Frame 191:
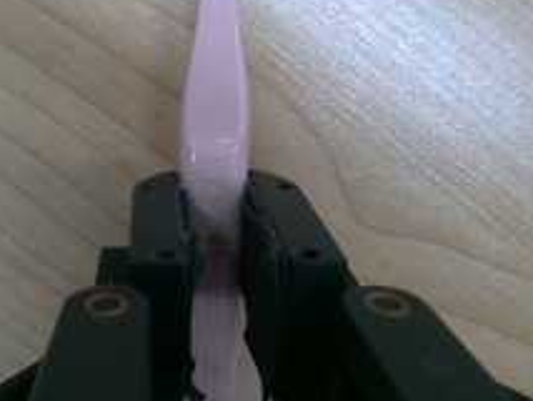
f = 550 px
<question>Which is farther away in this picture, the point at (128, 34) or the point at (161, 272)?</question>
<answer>the point at (128, 34)</answer>
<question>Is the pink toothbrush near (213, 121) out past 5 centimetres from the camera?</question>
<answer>yes</answer>
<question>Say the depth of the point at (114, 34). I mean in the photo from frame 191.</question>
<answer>around 10.9 centimetres</answer>
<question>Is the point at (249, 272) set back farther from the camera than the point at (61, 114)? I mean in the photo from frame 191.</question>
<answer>no</answer>
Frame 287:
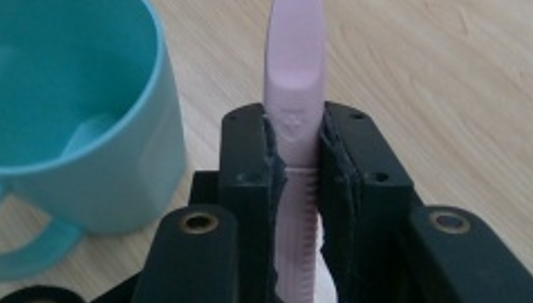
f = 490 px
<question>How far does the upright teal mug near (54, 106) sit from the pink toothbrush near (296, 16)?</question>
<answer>around 18.7 centimetres</answer>
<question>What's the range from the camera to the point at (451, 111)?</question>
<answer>around 27.0 centimetres</answer>
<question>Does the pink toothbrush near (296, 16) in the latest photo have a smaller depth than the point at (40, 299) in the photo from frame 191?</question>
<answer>yes</answer>
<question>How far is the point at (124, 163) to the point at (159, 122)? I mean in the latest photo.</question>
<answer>around 2.0 centimetres</answer>
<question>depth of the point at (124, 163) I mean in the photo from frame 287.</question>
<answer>around 17.2 centimetres</answer>
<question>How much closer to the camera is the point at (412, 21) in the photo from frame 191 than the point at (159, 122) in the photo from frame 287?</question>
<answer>6.2 centimetres</answer>
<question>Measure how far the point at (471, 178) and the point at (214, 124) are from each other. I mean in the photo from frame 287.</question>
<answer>around 13.8 centimetres</answer>
